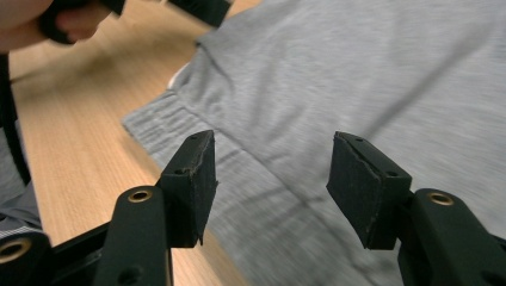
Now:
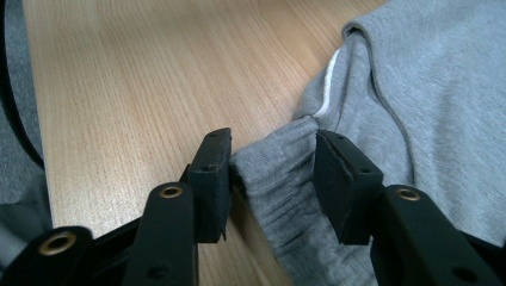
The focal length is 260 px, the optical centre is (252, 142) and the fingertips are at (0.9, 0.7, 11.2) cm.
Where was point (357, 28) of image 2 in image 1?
[198, 42]
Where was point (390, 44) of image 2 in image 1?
[224, 43]
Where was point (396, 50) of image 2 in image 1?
[231, 45]
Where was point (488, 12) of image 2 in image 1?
[309, 3]
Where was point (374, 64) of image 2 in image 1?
[212, 57]
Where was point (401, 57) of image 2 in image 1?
[238, 47]
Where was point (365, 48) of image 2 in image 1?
[203, 51]
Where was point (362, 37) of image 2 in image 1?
[201, 47]
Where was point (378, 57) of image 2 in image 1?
[215, 53]
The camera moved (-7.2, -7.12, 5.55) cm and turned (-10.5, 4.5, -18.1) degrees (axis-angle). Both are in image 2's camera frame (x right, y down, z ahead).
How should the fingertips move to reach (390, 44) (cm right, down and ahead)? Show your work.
Same point in image 1: (224, 43)
Lens distortion: small
Without the rotation = (224, 43) rotated by (10.5, -4.5, 18.1) degrees = (243, -24)
Disparity in x = 243 - 390 = -147 px
Pixels from centre = 243 - 252 = -9 px
Depth = (focal length * move right - pixels from centre * move ahead) / disparity = (260 * (-7.2) - (-9) * 5.55) / (-147) = (-1872 - (-49.95)) / (-147) = -1822.05 / (-147) = 12.4 cm
Right of the camera = (x - centre x) * depth / focal length = (390 - 252) * 12.4 / 260 = 6.6 cm
Down from the camera = (y - centre y) * depth / focal length = (44 - 142) * 12.4 / 260 = -4.7 cm
Offset = (right, down, depth) - fingertips = (6.6, -4.7, 12.4) - (0.9, 0.7, 11.2) = (5.7, -5.4, 1.2) cm
Between the fingers? no
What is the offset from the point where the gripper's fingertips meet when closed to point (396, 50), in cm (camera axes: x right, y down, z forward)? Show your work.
Same point in image 1: (231, 45)
Lens distortion: small
Without the rotation = (231, 45) rotated by (10.5, -4.5, 18.1) degrees = (250, -19)
Disparity in x = 250 - 396 = -146 px
Pixels from centre = 250 - 252 = -2 px
Depth = (focal length * move right - pixels from centre * move ahead) / disparity = (260 * (-7.2) - (-2) * 5.55) / (-146) = (-1872 - (-11.1)) / (-146) = -1860.9 / (-146) = 12.7 cm
Right of the camera = (x - centre x) * depth / focal length = (396 - 252) * 12.7 / 260 = 7.0 cm
Down from the camera = (y - centre y) * depth / focal length = (50 - 142) * 12.7 / 260 = -4.5 cm
Offset = (right, down, depth) - fingertips = (7.0, -4.5, 12.7) - (0.9, 0.7, 11.2) = (6.1, -5.2, 1.5) cm
Between the fingers? no
